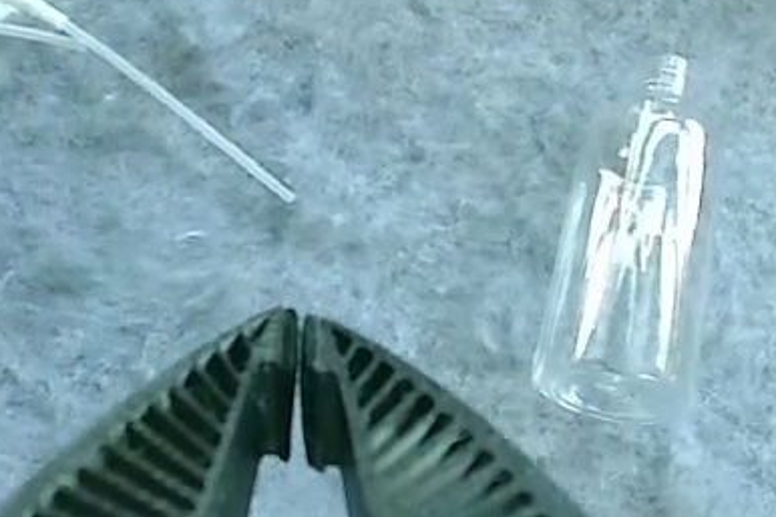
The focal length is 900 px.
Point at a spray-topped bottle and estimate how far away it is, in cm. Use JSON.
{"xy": [618, 351], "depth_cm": 26.5}
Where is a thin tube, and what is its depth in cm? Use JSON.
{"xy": [77, 33], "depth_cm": 26.1}
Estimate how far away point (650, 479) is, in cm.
25.2
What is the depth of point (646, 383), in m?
0.26
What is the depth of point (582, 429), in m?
0.25
